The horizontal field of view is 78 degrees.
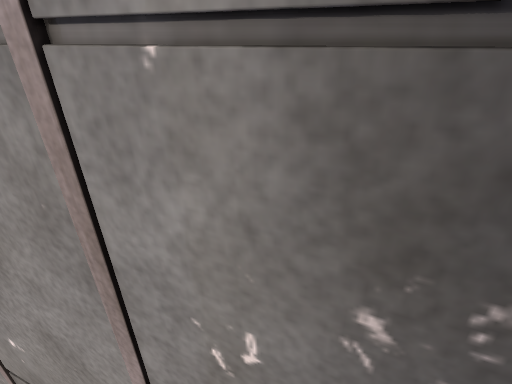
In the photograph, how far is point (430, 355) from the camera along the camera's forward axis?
0.253m

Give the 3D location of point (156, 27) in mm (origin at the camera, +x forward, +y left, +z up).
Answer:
(237, 74, 122)

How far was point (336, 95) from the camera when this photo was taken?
193mm

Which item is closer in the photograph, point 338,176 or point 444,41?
point 444,41

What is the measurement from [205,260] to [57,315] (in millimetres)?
410

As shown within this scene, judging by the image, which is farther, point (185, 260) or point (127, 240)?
point (127, 240)

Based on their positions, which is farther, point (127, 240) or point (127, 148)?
point (127, 240)

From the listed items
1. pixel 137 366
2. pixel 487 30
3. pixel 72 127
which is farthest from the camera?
pixel 137 366

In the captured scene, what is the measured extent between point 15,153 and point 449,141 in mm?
439

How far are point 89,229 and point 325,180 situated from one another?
290 millimetres

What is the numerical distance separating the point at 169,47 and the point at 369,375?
1.069 feet

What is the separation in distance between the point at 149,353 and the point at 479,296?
43.5 centimetres

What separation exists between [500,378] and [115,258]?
0.388 meters

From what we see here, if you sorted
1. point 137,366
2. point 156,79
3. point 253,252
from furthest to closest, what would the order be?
point 137,366 > point 253,252 > point 156,79

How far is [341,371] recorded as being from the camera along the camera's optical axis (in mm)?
307

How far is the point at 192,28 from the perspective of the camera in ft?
0.738

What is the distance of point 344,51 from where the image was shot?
0.592ft

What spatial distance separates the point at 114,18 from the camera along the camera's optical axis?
0.248 meters

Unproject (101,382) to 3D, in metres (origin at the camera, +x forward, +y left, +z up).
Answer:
(0.622, 0.302, -0.373)

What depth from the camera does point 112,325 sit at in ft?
1.527

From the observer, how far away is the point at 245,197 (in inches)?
10.20

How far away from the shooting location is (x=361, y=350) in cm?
28.3

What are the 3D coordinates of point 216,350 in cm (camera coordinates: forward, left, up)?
(38.7, 4.8, -19.3)
